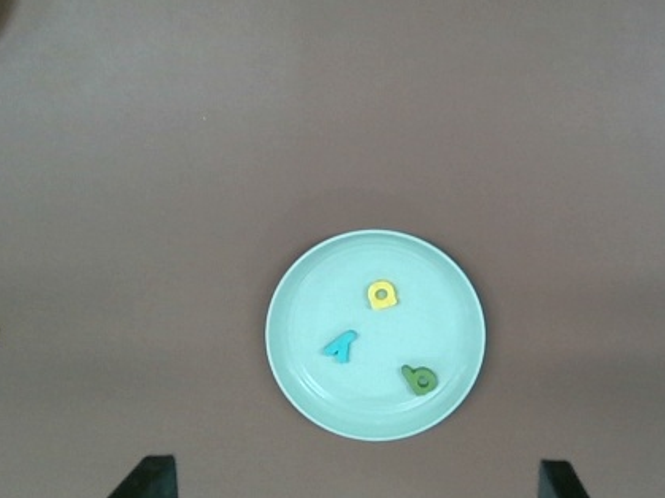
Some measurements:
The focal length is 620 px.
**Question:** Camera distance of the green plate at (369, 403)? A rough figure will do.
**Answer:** 58 centimetres

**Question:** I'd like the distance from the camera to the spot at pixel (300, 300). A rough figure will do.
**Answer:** 57 centimetres

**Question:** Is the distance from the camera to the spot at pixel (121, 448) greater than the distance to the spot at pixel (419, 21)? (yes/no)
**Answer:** Yes

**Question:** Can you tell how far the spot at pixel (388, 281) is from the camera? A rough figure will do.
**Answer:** 56 centimetres

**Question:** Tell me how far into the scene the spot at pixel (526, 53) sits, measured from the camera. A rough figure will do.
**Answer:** 52 centimetres

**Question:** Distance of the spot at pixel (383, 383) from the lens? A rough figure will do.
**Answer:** 58 centimetres

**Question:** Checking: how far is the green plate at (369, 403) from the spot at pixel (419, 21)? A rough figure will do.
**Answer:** 35 centimetres

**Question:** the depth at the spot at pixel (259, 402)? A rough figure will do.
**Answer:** 60 centimetres

